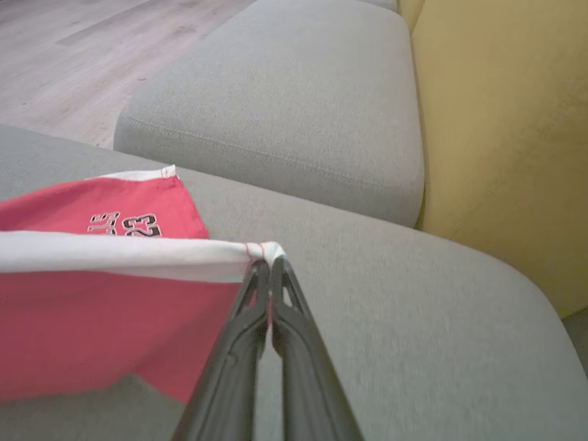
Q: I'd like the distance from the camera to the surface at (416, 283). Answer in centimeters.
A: 31.5 cm
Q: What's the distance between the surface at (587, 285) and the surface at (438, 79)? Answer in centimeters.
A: 48.0 cm
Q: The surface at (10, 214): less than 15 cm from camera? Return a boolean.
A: false
